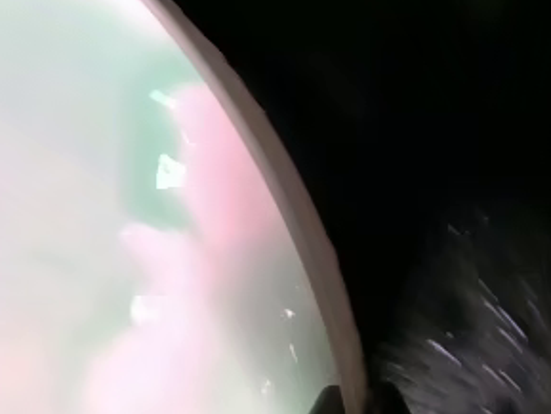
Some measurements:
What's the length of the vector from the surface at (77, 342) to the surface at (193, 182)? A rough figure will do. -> Roughly 2 inches.
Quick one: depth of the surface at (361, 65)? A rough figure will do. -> Roughly 5 inches.
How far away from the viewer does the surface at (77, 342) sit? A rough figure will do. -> Roughly 6 inches.
